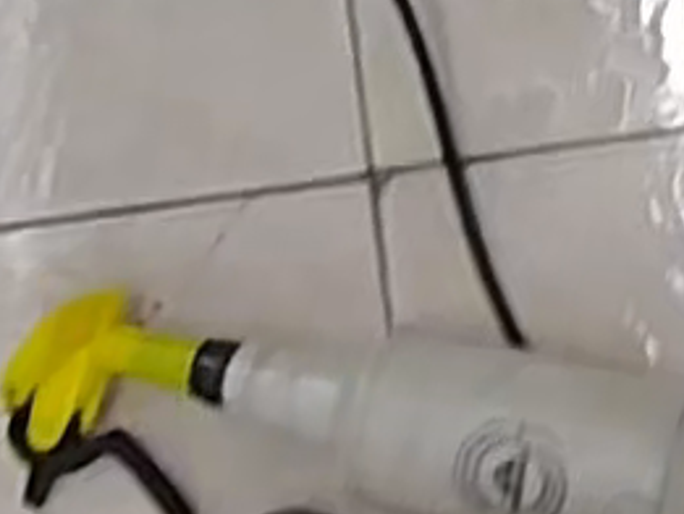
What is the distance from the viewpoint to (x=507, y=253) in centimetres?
80.5

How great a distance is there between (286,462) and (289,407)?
2.7cm

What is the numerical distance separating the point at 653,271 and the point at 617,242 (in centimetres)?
2.2

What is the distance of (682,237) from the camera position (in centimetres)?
78.4

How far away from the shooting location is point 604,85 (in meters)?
0.79

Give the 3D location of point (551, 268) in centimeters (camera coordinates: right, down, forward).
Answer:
(10.0, 0.6, 80.1)

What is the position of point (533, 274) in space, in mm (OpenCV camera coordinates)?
(91, 9, 803)

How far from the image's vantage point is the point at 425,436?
2.414 ft

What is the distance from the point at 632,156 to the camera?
2.596ft

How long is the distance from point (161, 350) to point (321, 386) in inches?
3.29

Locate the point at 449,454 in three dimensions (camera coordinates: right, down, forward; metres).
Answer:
(0.047, 0.085, 0.733)

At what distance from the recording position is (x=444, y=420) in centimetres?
73.5

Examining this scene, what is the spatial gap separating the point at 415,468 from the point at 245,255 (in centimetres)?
16.1

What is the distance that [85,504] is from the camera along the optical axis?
2.891ft

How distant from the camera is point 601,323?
793mm

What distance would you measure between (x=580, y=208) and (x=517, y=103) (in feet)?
0.19

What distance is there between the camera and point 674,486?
70.7cm
